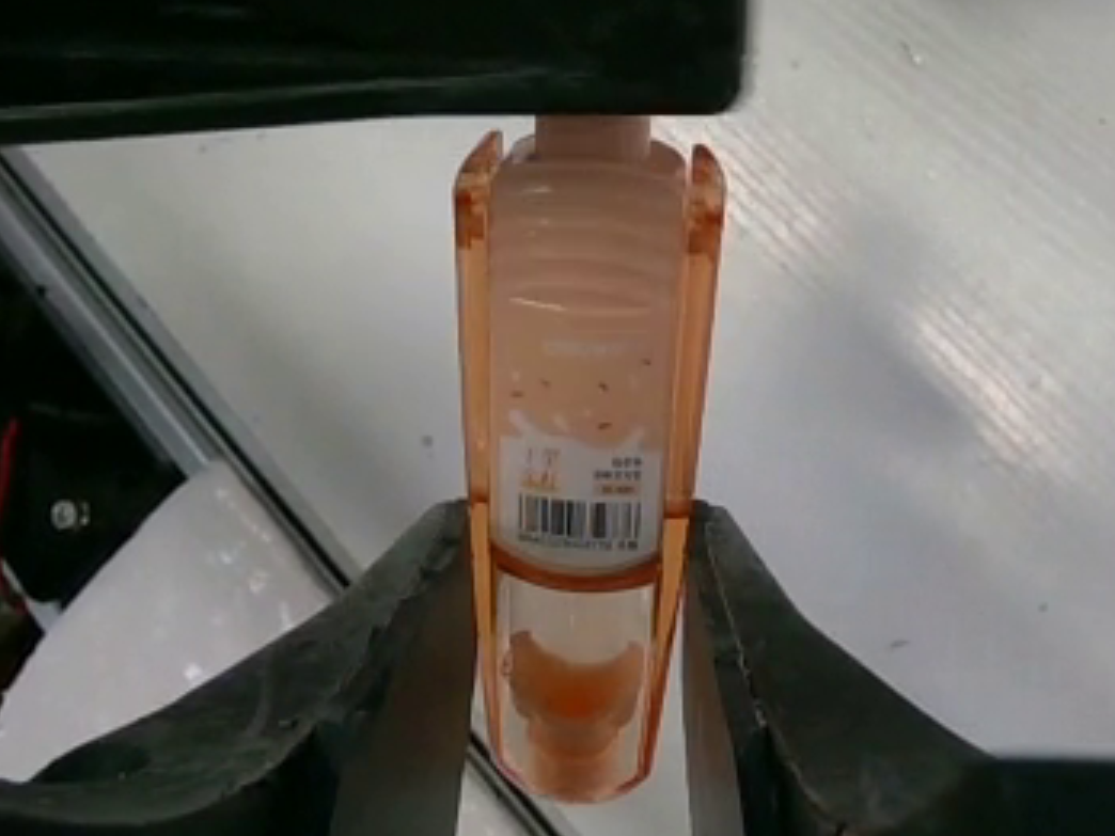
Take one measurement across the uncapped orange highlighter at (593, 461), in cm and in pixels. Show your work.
Actual size ~ 2.5 cm
Edge pixels: (466, 461), (696, 461)
Size in the image = 696 - 466 = 230 px
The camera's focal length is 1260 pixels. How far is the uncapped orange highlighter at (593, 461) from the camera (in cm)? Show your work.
Distance from the camera = focal length * actual size / size in the image = 1260 * 2.5 / 230 = 13.7 cm
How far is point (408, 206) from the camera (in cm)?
42.7
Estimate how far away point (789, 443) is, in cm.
37.4
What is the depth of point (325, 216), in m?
0.436
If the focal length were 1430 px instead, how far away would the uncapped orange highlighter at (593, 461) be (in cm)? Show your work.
Distance from the camera = focal length * actual size / size in the image = 1430 * 2.5 / 230 = 15.5 cm
